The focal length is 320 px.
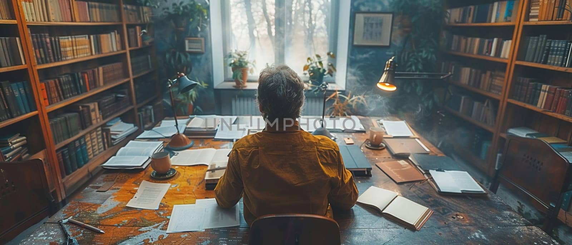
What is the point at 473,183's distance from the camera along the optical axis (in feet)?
5.28

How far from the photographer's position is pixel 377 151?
206cm

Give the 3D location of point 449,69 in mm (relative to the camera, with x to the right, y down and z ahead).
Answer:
(2112, -690, 4109)

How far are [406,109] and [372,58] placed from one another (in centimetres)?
83

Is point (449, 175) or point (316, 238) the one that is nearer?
point (316, 238)

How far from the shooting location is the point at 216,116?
2652 millimetres

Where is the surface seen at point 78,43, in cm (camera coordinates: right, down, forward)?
(-193, -74, 296)

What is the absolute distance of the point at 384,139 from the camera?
221 cm

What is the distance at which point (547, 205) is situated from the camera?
1609mm

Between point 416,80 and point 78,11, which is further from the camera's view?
point 416,80

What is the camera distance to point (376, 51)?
404cm

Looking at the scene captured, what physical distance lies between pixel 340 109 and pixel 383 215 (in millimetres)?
1520

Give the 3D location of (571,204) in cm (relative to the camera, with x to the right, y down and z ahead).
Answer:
(218, 63, 244)

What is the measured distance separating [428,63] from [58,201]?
13.5 ft

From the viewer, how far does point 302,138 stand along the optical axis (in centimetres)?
121

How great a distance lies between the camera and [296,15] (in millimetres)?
4270

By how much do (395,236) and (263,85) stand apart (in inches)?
31.1

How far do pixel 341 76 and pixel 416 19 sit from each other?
3.72 feet

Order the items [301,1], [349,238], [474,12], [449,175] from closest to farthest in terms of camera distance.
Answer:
[349,238] < [449,175] < [474,12] < [301,1]

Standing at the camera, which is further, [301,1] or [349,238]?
[301,1]

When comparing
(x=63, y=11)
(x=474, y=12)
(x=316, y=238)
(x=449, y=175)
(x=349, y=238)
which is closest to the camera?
(x=316, y=238)

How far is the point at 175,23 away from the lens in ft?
12.8

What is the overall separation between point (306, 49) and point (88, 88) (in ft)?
8.71
